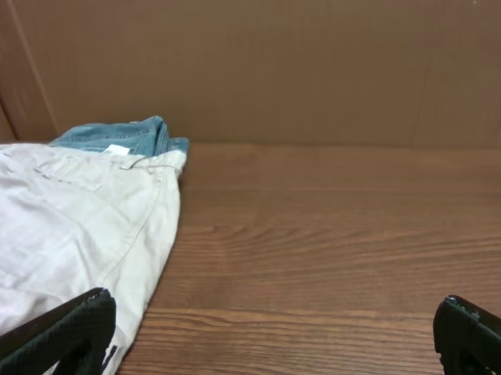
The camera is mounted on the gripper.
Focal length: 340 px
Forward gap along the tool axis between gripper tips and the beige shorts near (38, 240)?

0.204 meters

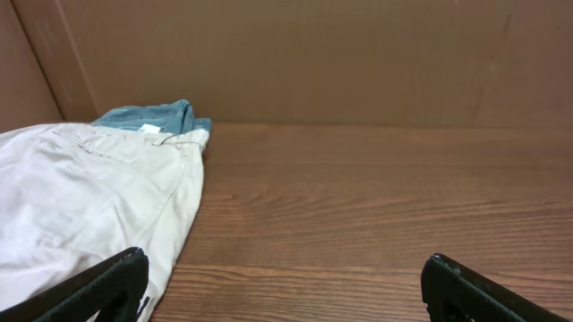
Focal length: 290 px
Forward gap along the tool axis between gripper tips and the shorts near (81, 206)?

0.204 meters

